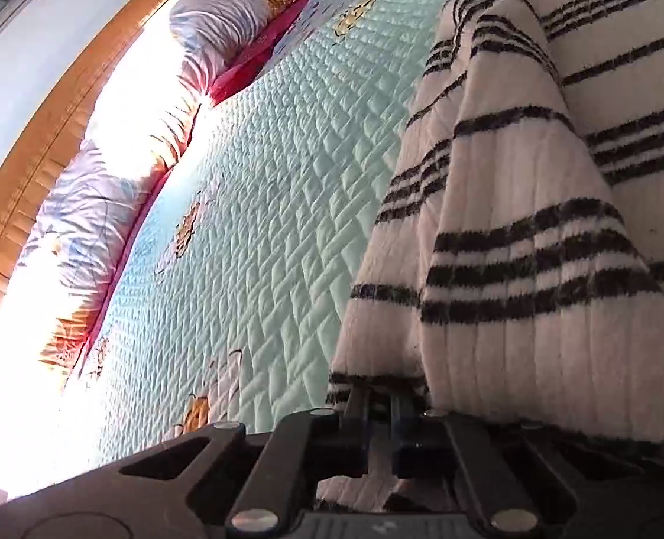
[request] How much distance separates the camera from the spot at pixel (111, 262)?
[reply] About 0.847 m
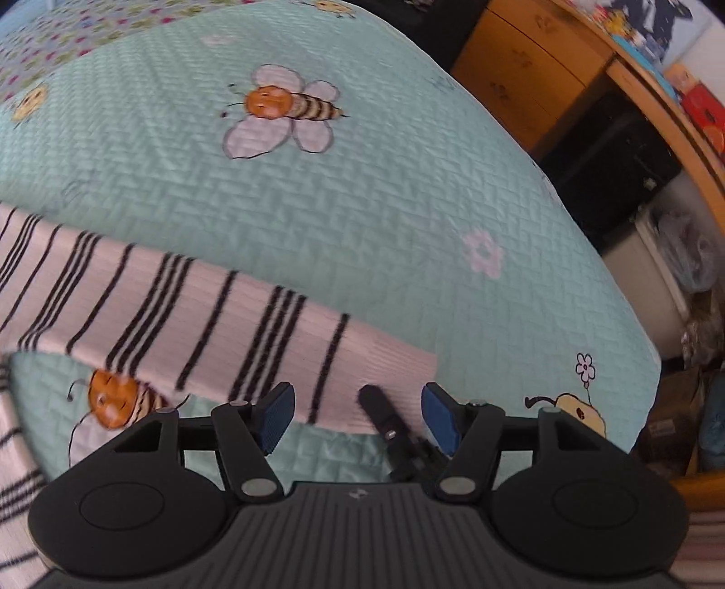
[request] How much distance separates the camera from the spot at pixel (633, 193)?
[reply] About 0.838 m
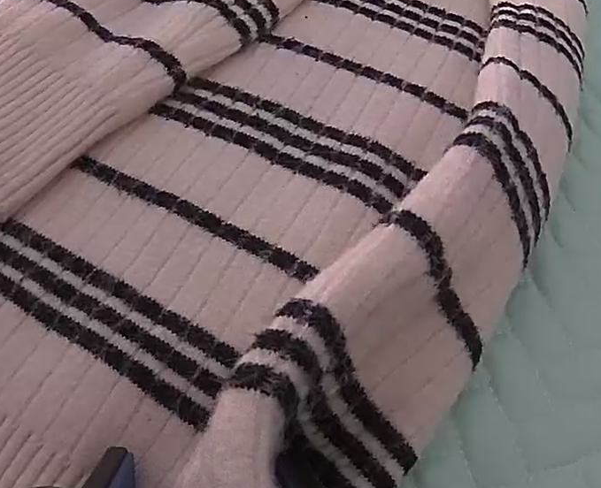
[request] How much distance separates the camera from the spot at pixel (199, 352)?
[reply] About 0.173 m
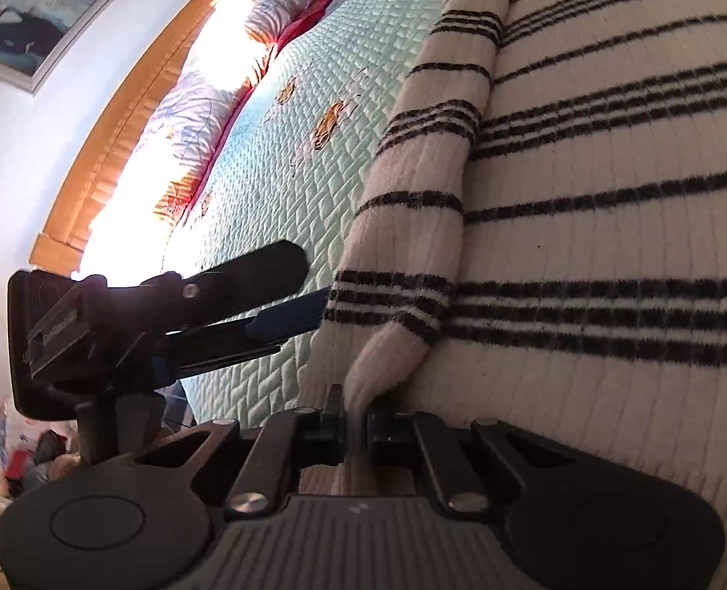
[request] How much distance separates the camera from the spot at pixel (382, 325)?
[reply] About 0.139 m
